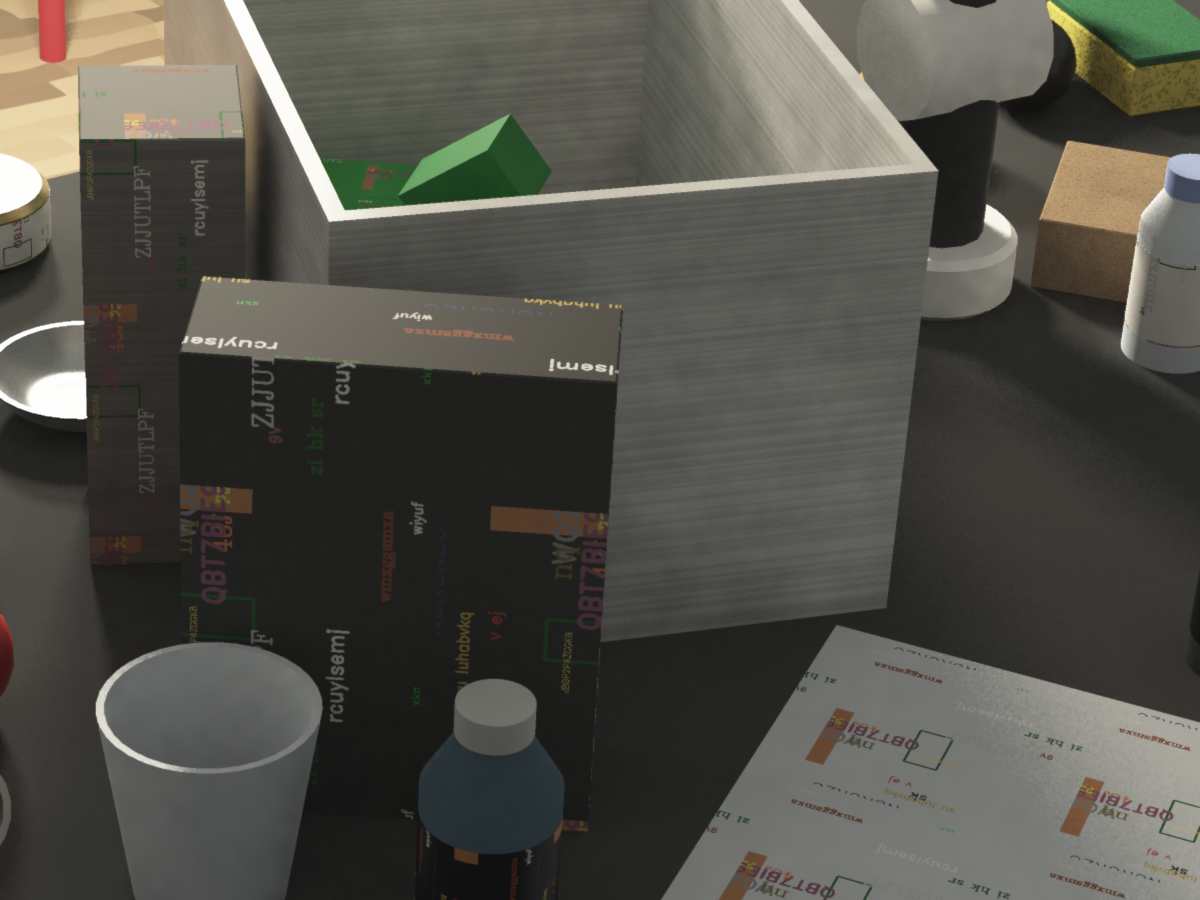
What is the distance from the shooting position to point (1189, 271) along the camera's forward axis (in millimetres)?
1694

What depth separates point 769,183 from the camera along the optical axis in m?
1.391

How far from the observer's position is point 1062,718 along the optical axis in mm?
1457

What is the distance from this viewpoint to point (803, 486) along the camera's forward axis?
4.840 feet

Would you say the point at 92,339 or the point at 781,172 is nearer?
the point at 92,339

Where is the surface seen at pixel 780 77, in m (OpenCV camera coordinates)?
(0.084, -0.173, 1.566)

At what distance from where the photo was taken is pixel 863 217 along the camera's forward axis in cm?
141.2

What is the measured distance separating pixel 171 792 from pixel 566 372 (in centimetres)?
21.5

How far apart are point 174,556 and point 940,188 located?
1.520 ft

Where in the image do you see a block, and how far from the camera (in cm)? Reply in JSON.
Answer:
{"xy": [479, 168], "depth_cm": 148.6}

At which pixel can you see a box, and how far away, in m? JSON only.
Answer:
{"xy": [149, 279], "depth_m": 1.446}

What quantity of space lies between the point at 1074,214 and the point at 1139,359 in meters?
0.098

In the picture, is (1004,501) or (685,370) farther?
(1004,501)

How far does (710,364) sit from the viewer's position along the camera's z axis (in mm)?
1428

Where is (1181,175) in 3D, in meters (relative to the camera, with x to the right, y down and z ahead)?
(0.290, -0.137, 1.682)

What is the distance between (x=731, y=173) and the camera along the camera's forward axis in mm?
1649

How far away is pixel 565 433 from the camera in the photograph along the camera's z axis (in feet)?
4.176

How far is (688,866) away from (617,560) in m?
0.167

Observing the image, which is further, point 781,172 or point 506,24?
point 506,24
